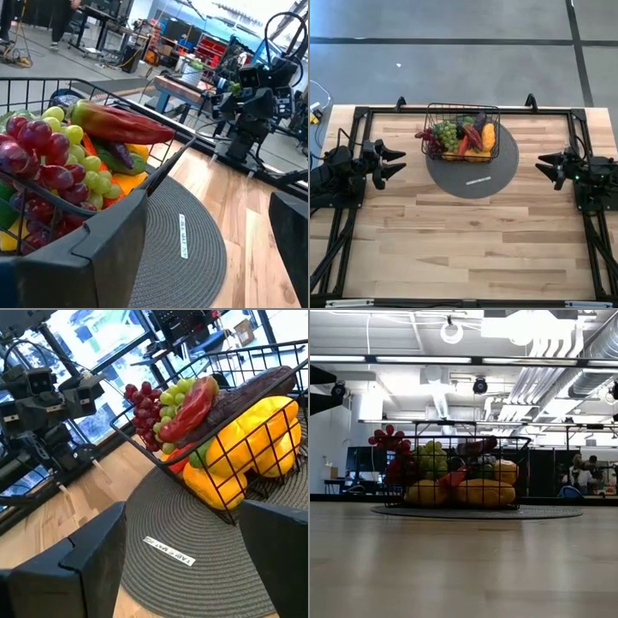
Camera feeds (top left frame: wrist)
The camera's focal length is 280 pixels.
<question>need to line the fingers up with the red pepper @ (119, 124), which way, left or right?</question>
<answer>left</answer>
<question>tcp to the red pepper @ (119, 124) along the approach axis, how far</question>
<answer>0.233 m</answer>
